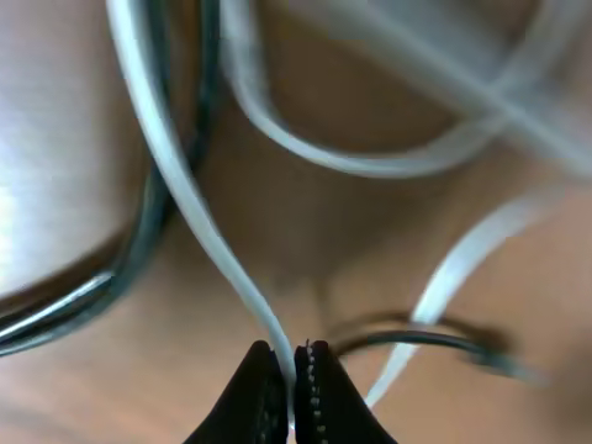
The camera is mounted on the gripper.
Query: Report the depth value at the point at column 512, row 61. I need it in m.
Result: The point at column 512, row 61 appears at a camera distance of 0.106 m.
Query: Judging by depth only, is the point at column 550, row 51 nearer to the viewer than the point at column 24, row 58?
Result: No.
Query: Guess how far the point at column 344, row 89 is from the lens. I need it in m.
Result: The point at column 344, row 89 is at a depth of 0.093 m.
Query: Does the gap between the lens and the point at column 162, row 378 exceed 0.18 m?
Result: No.
